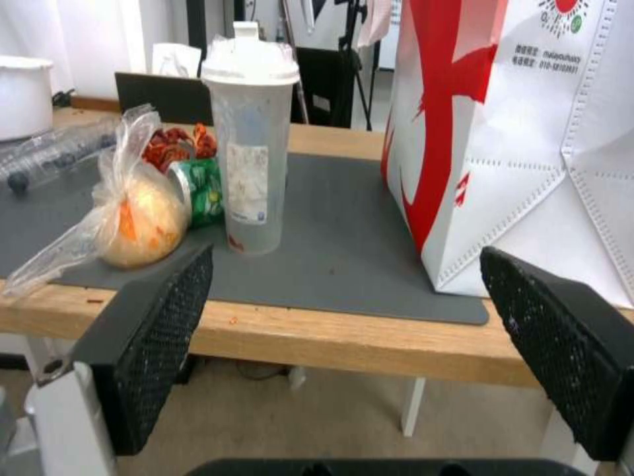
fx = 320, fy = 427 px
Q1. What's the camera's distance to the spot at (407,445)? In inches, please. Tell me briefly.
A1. Approximately 42.6 inches.

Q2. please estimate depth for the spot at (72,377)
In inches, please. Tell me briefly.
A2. Close to 2.6 inches.

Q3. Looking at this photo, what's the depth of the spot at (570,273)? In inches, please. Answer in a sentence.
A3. The spot at (570,273) sits about 11.2 inches away.

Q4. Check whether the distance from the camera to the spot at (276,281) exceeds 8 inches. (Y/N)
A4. Y

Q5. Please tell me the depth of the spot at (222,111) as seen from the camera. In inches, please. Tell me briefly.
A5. 10.9 inches, roughly.

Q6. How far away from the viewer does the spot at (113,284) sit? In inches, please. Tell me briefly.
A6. Close to 11.1 inches.

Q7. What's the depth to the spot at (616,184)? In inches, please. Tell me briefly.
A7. 10.4 inches.

